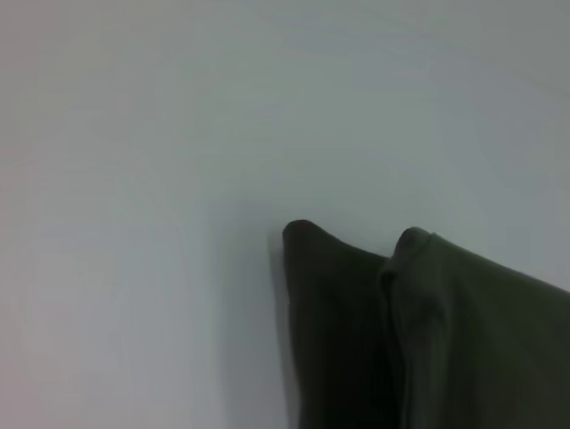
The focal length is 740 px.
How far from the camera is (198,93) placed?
30.7 centimetres

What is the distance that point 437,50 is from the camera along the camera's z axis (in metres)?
0.417

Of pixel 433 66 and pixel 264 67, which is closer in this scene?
pixel 264 67

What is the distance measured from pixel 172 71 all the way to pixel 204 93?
0.62 inches

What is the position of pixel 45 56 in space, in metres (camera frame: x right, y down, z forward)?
(-0.089, -0.059, 0.277)

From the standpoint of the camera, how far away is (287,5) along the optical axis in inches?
14.64

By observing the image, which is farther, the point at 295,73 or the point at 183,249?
the point at 295,73

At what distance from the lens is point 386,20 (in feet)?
1.342

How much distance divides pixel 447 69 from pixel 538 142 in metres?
0.064

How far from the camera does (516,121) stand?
413mm

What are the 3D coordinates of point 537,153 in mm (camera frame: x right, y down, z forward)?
(135, -33, 406)

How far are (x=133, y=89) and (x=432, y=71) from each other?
0.180 meters

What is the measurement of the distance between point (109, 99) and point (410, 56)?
0.183 m

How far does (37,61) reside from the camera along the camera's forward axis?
0.274m

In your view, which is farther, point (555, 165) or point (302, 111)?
point (555, 165)

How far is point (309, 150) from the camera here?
320 millimetres

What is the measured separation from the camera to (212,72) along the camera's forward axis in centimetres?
31.8
